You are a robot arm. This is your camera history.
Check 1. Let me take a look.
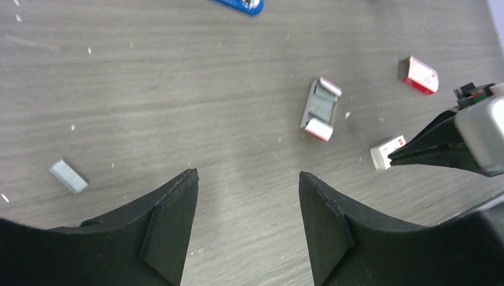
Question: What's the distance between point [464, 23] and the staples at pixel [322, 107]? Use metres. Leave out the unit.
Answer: 0.440

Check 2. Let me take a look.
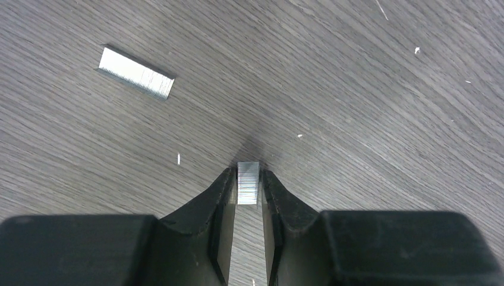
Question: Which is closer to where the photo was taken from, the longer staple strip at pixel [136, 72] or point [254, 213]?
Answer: longer staple strip at pixel [136, 72]

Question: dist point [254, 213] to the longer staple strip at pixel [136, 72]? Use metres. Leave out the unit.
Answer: 0.105

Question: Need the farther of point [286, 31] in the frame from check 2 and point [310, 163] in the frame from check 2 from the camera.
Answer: point [310, 163] in the frame from check 2

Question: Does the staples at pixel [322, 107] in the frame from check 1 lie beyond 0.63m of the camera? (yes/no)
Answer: no

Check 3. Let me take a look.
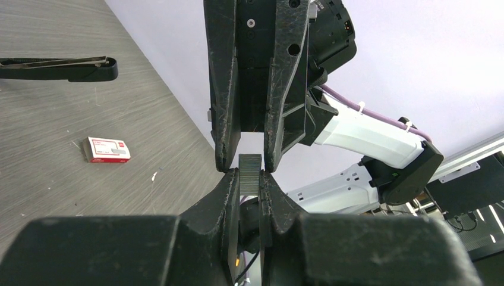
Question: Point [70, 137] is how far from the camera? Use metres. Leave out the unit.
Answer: 0.390

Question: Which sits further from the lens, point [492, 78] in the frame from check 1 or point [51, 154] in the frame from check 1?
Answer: point [492, 78] in the frame from check 1

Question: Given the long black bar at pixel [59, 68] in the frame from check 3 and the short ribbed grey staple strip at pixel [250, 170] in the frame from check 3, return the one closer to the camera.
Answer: short ribbed grey staple strip

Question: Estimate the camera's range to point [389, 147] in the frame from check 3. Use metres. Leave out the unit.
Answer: 0.376

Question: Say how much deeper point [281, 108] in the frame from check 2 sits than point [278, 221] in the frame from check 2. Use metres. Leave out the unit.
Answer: 0.062

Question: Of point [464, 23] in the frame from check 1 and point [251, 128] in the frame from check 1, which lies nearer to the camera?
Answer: point [251, 128] in the frame from check 1

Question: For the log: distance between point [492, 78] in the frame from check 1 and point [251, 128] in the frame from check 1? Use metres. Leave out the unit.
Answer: 0.565

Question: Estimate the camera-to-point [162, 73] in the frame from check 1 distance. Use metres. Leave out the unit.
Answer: 0.257

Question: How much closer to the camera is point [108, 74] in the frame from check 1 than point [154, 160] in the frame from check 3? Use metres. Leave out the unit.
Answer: 0.292

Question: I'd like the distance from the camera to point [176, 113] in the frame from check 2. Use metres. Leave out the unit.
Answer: 0.135

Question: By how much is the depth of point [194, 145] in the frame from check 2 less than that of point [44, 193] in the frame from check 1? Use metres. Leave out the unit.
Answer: 0.061

